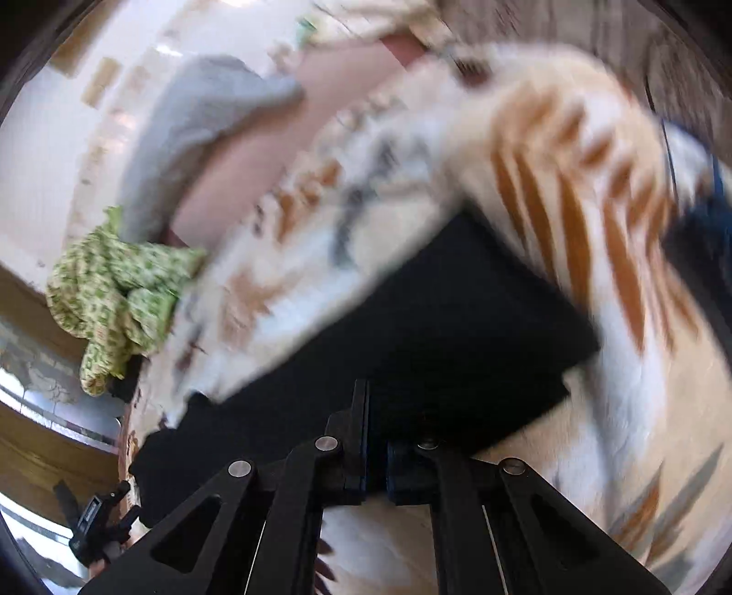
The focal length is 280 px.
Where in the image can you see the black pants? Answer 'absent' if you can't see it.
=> x=449, y=330
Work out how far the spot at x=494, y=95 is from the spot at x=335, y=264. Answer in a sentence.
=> The distance of the spot at x=494, y=95 from the spot at x=335, y=264 is about 6.8 in.
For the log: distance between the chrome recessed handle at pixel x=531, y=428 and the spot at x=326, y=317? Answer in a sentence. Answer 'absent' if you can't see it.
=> absent
